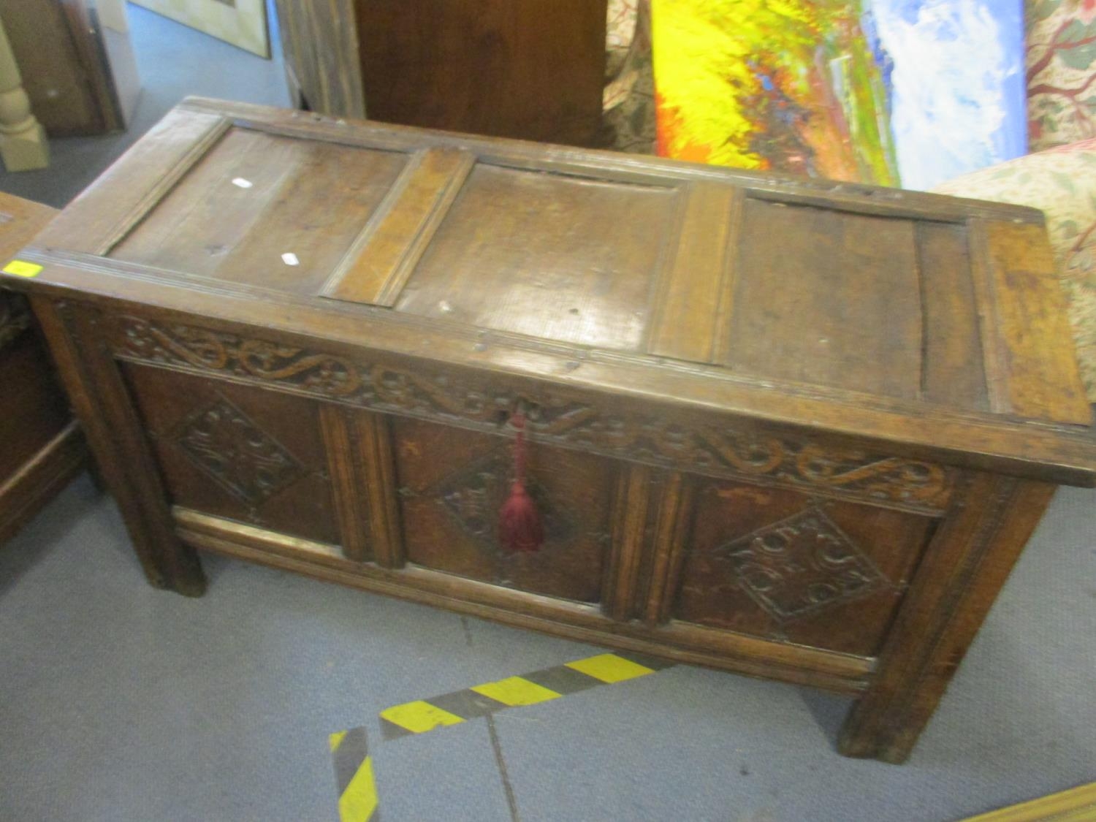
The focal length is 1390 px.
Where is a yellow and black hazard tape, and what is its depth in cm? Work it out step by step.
Location: (514, 692)
Edge pixels: (381, 725), (672, 663)
Span in the image = sqrt((672 - 381)**2 + (725 - 663)**2) = 298 px
Physical span ~ 41.6 cm
Depth = focal length * physical span / span in the image = 1390 * 41.6 / 298 = 194.0 cm
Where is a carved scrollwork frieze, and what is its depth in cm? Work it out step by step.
Location: (546, 416)
Edge pixels: (118, 337), (947, 495)
Span in the image = sqrt((947 - 118)**2 + (495 - 337)**2) = 844 px
Physical span ~ 97.9 cm
Depth = focal length * physical span / span in the image = 1390 * 97.9 / 844 = 161.2 cm
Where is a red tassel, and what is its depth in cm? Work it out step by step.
Location: (519, 504)
Edge pixels: (517, 413), (522, 550)
Span in the image = sqrt((522 - 517)**2 + (550 - 413)**2) = 137 px
Physical span ~ 16.6 cm
Depth = focal length * physical span / span in the image = 1390 * 16.6 / 137 = 168.4 cm
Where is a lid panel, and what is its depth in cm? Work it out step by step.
Location: (265, 212)
Edge pixels: (112, 251), (399, 172)
Span in the image = sqrt((399 - 112)**2 + (251 - 172)**2) = 298 px
Physical span ~ 37.9 cm
Depth = focal length * physical span / span in the image = 1390 * 37.9 / 298 = 176.8 cm
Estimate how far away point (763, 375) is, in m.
1.565
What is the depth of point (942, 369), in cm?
158.1
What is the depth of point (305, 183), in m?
1.818
